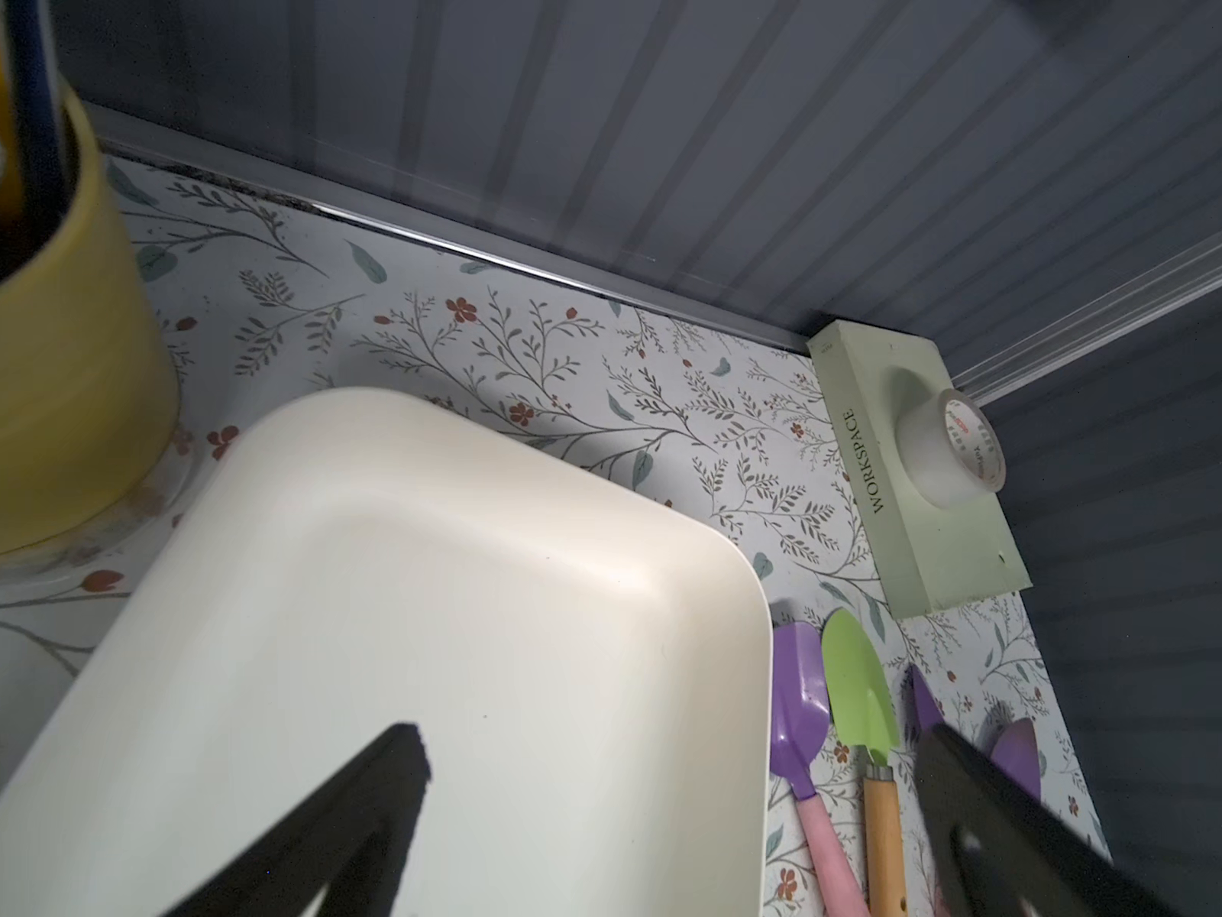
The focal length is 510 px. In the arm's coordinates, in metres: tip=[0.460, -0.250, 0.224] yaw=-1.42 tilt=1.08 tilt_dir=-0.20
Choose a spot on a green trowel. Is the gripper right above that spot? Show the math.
Green trowel: pixel (864, 717)
Going straight down, the gripper lands at: (436, 754)
Error right in the picture ≈ 0.295 m
Error up in the picture ≈ 0.022 m
Picture right, in the arm's axes = (cos(yaw), sin(yaw)) = (cos(-1.42), sin(-1.42)) = (0.150, -0.989)
Picture up, in the arm's axes = (-sin(yaw), cos(yaw)) = (0.989, 0.150)
Move = error right · picture right + error up · picture up = 0.295 · (0.150, -0.989) + 0.022 · (0.989, 0.150) = (0.066, -0.288) m
New position = tip + move = (0.460, -0.250) + (0.066, -0.288) = (0.526, -0.538) m
Distance to move = √(0.066² + (-0.288)²) = 0.295 m
Lined up (within 0.02 m)? 0.295 ≥ 0.02, so no
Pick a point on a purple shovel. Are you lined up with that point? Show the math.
Purple shovel: pixel (798, 679)
Going straight down, the gripper lands at: (436, 754)
Error right in the picture ≈ 0.224 m
Error up in the picture ≈ 0.043 m
Picture right, in the arm's axes = (cos(yaw), sin(yaw)) = (cos(-1.42), sin(-1.42)) = (0.150, -0.989)
Picture up, in the arm's axes = (-sin(yaw), cos(yaw)) = (0.989, 0.150)
Move = error right · picture right + error up · picture up = 0.224 · (0.150, -0.989) + 0.043 · (0.989, 0.150) = (0.076, -0.215) m
New position = tip + move = (0.460, -0.250) + (0.076, -0.215) = (0.536, -0.465) m
Distance to move = √(0.076² + (-0.215)²) = 0.228 m
Lined up (within 0.02 m)? 0.228 ≥ 0.02, so no
